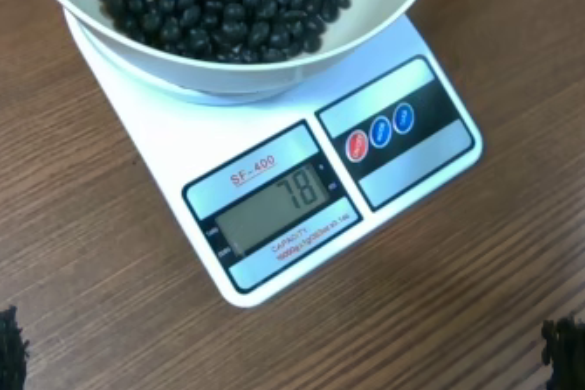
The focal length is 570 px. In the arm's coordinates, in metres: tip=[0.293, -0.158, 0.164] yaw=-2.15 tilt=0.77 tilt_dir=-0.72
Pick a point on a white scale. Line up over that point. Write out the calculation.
White scale: at (289, 170)
Spot straight below the gripper: (247, 332)
Offset right in the image ≈ 0.016 m
Offset up in the image ≈ 0.073 m
Image right, in the arm's axes = (cos(yaw), sin(yaw)) = (cos(-2.15), sin(-2.15)) = (-0.547, -0.837)
Image up, in the arm's axes = (-sin(yaw), cos(yaw)) = (0.837, -0.547)
Move = offset right * image right + offset up * image up = 0.016 * (-0.547, -0.837) + 0.073 * (0.837, -0.547) = (0.052, -0.053) m
New position = tip + move = (0.293, -0.158) + (0.052, -0.053) = (0.345, -0.211) m
Length of the move = sqrt(0.052^2 + (-0.053)^2) = 0.074 m
Already lined up (within 0.02 m)? 0.074 >= 0.02, so no
